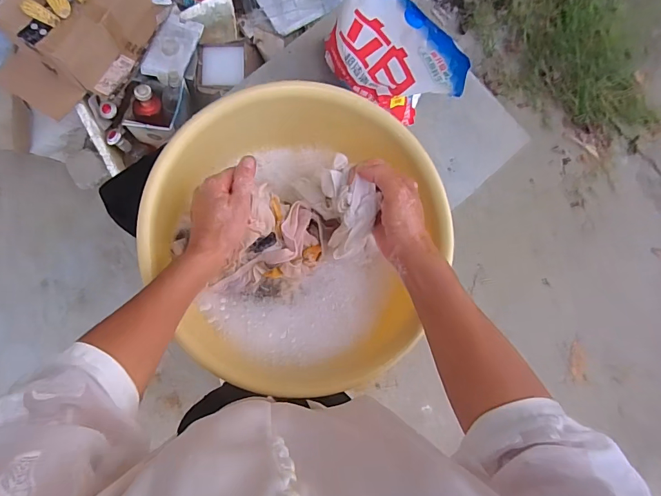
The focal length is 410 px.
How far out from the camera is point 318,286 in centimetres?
57.4

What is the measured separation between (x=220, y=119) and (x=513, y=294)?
145.9 cm

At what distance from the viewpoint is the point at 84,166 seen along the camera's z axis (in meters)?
1.332

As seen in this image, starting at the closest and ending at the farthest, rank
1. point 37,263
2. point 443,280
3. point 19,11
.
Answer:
point 443,280, point 19,11, point 37,263

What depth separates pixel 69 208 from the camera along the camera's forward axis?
53.68 inches

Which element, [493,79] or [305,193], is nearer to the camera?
[305,193]

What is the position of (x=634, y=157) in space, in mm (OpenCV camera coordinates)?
(1264, -381, 1840)

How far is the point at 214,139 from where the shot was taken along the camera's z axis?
540mm

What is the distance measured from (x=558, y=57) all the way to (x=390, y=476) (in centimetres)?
185.0

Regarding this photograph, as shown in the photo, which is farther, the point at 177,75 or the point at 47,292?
the point at 47,292

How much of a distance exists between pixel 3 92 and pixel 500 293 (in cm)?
188.7

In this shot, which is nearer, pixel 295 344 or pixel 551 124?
pixel 295 344

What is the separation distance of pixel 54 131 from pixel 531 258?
1.839m

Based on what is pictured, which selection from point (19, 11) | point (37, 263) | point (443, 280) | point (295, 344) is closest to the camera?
point (443, 280)

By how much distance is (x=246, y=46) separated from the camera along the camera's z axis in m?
1.144

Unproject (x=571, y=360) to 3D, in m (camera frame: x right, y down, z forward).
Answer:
(0.920, 0.434, 1.662)

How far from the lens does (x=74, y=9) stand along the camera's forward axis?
1022mm

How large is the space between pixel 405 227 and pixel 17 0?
1.240m

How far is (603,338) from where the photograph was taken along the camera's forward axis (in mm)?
1784

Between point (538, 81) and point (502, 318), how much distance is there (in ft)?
3.097

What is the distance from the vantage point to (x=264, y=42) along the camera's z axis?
1230mm

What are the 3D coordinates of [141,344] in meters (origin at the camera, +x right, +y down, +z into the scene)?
(-0.182, 0.093, 0.372)

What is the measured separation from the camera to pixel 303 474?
283mm
